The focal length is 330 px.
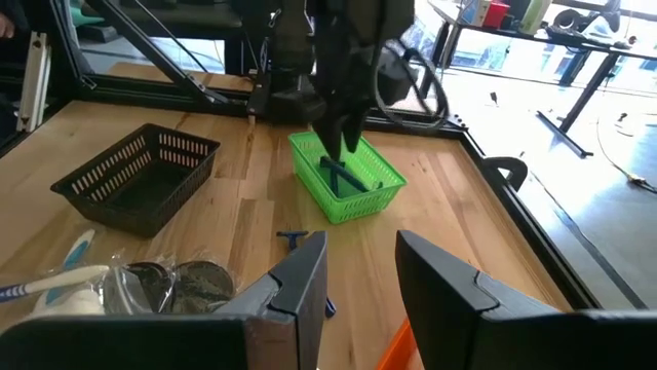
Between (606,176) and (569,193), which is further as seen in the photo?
(606,176)

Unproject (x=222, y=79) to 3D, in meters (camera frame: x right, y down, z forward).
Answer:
(-0.238, -0.220, 0.696)

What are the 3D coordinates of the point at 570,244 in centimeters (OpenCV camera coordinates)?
(127.9, 32.5, 178.9)

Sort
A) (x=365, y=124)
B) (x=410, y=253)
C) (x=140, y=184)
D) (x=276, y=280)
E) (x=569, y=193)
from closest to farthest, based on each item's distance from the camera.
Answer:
(x=276, y=280) → (x=410, y=253) → (x=140, y=184) → (x=365, y=124) → (x=569, y=193)

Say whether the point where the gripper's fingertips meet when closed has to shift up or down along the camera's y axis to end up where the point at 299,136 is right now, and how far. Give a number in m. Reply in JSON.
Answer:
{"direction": "up", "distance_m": 0.089}

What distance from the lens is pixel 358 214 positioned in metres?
0.447

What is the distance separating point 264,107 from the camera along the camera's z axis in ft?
1.973

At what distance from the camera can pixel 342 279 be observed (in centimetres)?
37.4

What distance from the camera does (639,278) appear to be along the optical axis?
5.467 feet

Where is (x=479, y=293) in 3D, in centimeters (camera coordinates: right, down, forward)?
(2.8, 2.1, 6.5)

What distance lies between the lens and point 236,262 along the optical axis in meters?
0.367

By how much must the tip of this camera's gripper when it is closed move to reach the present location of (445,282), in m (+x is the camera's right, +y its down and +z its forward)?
(0.013, 0.002, -0.039)

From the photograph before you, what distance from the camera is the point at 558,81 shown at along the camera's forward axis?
351.1 centimetres

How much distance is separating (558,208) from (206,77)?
85.31 inches

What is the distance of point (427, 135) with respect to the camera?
679mm

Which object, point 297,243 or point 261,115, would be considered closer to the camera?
point 297,243

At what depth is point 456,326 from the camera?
6.5 centimetres

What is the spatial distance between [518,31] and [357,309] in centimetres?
234.8

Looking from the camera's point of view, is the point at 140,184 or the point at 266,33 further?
the point at 266,33

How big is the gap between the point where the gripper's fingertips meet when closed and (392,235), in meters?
0.342

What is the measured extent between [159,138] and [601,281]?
200.3 centimetres

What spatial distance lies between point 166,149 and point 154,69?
311 millimetres

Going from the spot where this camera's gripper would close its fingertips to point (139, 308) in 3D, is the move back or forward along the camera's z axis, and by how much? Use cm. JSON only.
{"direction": "forward", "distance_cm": 16.5}

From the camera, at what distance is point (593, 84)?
8.701 feet

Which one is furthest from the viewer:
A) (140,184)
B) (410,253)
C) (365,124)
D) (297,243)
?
(365,124)

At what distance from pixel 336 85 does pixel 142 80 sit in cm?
46.5

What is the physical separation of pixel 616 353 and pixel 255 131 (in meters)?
0.591
